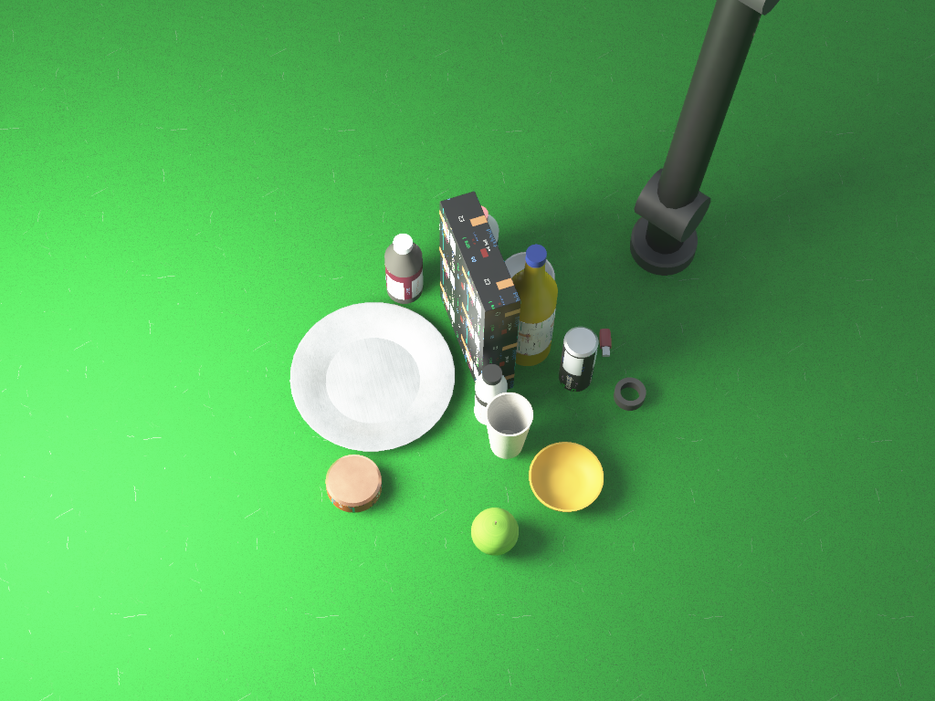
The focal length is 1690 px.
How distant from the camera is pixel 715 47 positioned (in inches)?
91.80

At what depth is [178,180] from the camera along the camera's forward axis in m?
2.84

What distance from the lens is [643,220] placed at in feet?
9.10

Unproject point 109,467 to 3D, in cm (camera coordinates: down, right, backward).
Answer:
(18.1, -55.4, -260.8)

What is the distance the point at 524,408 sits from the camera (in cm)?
255.8

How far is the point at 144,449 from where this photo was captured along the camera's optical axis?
2622 mm

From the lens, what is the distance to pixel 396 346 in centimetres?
270.1

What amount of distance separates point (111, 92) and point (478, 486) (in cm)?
96.0

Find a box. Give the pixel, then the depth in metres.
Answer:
(478, 287), 2.415 metres

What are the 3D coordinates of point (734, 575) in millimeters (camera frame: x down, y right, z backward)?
(340, 403, -2545)

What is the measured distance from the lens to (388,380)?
105.31 inches

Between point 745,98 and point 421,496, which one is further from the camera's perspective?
point 745,98

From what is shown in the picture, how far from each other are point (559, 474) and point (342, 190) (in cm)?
62.1

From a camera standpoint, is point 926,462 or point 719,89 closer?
point 719,89

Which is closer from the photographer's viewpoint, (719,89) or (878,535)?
(719,89)

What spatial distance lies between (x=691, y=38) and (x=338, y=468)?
1.02 metres

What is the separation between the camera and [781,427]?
2652 mm

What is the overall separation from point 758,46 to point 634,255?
0.49 metres
